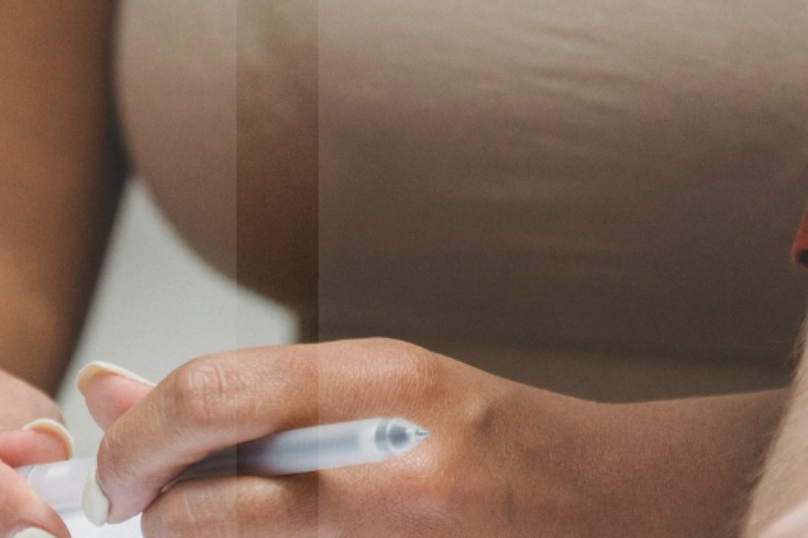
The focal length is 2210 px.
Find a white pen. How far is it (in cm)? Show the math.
Location: (253, 455)
Edges: (32, 485), (429, 434)
Size in the image = sqrt((429 - 32)**2 + (485 - 434)**2) = 400 px
True size ~ 9.2 cm
Distance = focal length * true size / size in the image = 2210 * 9.2 / 400 = 50.8 cm
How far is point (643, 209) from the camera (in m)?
0.65
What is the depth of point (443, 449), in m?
0.54
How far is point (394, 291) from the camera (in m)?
0.70
